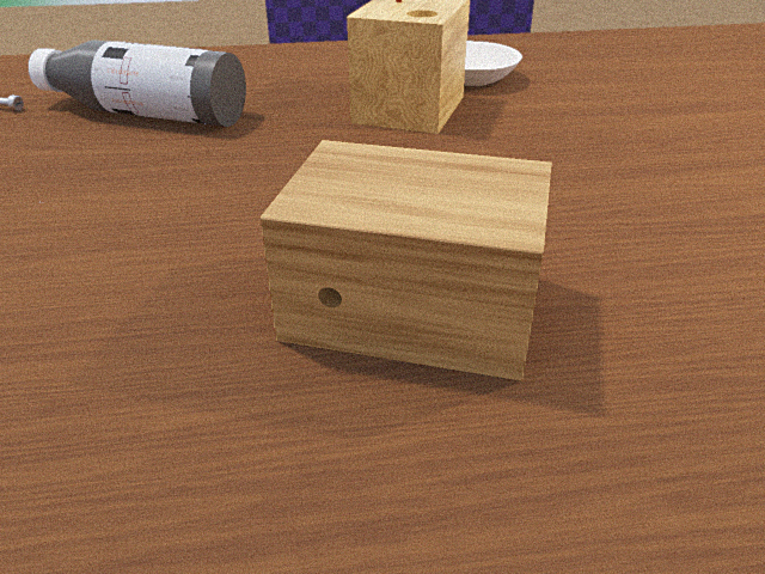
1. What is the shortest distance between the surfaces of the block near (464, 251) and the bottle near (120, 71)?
around 6.7 in
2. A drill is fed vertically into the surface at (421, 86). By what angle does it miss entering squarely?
around 90 degrees
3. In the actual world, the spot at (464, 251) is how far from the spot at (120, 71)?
around 13.1 in
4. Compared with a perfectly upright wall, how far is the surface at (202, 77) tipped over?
around 37 degrees
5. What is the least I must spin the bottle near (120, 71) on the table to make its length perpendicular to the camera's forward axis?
around 18 degrees
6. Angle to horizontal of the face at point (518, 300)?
around 90 degrees
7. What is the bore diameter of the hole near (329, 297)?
around 0.4 in
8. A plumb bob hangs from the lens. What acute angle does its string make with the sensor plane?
around 36 degrees
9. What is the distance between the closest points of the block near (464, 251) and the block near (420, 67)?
around 6.3 in
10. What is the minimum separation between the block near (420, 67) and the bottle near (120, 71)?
around 3.1 in
